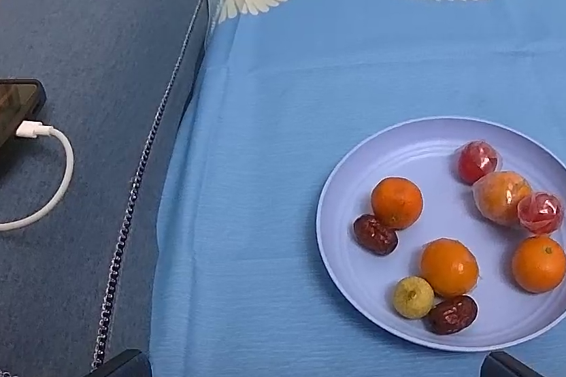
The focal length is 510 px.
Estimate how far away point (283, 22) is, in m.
0.543
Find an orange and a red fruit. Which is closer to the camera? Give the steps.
Orange: at (449, 267), depth: about 30.9 cm
Red fruit: at (479, 157), depth: about 36.3 cm
Compare the depths: 30.9 < 36.3
Answer: orange
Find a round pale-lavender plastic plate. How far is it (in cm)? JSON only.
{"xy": [419, 151], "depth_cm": 39.2}
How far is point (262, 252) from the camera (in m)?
0.366
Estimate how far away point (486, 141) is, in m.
0.383
